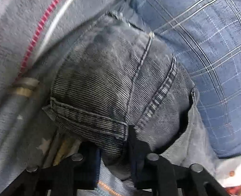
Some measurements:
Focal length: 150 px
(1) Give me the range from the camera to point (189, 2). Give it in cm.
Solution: 23.8 cm
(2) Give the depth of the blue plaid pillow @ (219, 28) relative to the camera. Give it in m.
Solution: 0.263 m
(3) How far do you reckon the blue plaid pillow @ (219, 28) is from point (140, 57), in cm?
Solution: 28.3 cm
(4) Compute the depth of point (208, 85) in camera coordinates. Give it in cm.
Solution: 38.8 cm
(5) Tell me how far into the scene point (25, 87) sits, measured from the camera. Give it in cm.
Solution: 10.1 cm
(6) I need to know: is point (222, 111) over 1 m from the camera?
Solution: No
